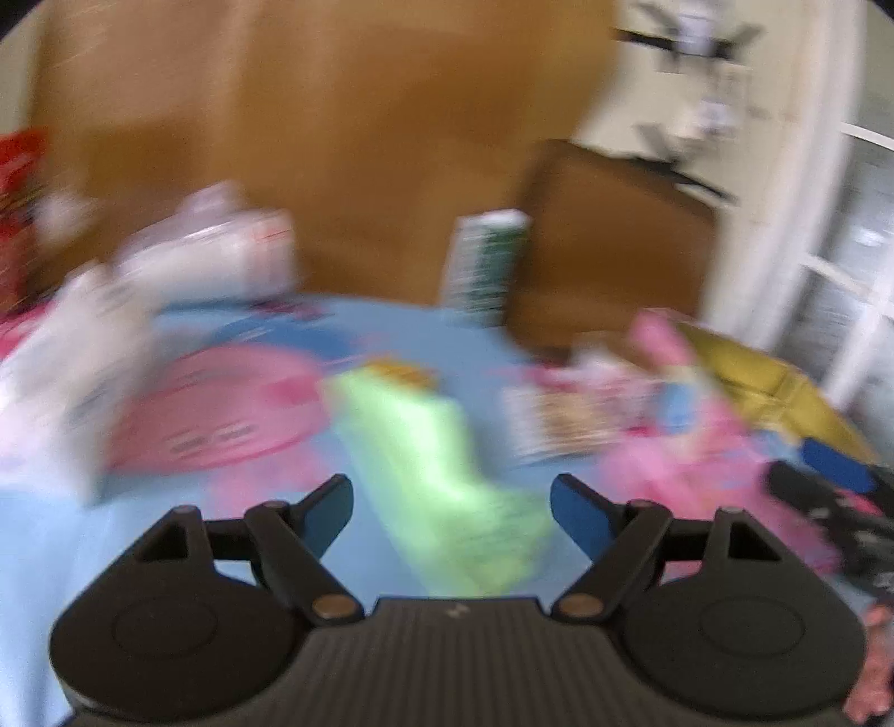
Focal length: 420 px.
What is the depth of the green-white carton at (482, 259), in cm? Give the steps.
True size ≈ 12.4 cm
Opposite edges: (465, 314), (498, 210)
Apparent size = √((498 − 465)² + (314 − 210)²) = 109 px
Distance = focal length × true size / apparent size = 420 × 12.4 / 109 = 47.8 cm
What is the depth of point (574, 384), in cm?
37.6
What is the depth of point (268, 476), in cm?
20.8
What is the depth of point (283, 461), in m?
0.221
